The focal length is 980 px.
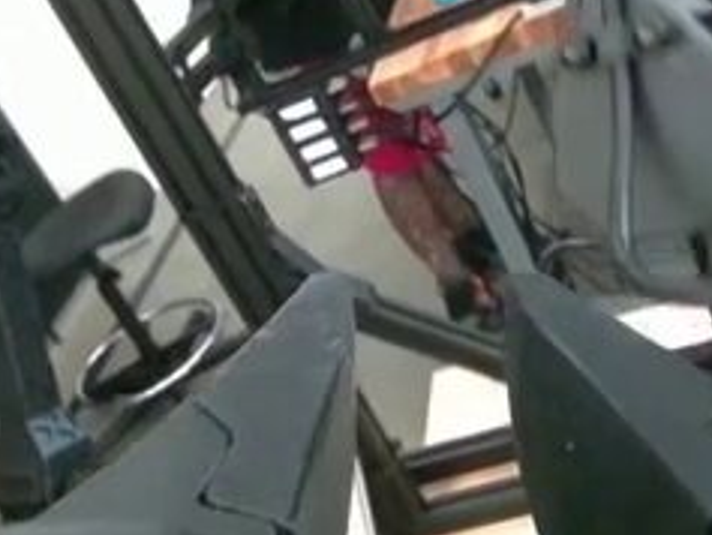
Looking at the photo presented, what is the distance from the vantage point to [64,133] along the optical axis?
3.619 meters

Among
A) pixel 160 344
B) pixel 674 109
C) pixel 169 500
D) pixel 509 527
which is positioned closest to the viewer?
pixel 169 500

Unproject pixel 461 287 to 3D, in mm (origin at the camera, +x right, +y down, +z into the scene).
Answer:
(228, 38, 2146)

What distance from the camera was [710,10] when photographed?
0.982 ft

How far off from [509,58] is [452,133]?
0.165 meters

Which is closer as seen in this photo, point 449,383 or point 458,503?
point 458,503

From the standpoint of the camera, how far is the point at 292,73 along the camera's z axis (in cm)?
179.1

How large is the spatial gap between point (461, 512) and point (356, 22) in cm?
121.8

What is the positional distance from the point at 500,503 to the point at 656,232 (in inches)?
17.82

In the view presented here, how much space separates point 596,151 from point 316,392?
0.747 ft

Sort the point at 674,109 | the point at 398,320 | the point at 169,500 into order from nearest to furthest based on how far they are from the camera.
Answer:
the point at 169,500, the point at 674,109, the point at 398,320

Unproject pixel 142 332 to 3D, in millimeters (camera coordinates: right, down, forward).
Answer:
(-614, 180, 2854)

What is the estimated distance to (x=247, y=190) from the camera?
616 millimetres

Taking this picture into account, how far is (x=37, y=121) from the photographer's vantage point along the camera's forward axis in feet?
11.815

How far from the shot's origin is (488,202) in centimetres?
172.5

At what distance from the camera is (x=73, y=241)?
8.218ft

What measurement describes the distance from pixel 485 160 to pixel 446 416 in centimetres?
93.5

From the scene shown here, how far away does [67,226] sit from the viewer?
2.580 meters

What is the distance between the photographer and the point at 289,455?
69mm

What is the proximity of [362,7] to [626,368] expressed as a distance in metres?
1.724

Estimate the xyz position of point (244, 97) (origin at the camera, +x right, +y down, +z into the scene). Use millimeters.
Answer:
(-208, -319, 1808)

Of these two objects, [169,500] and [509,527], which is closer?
[169,500]

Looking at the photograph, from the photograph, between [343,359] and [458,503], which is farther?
[458,503]
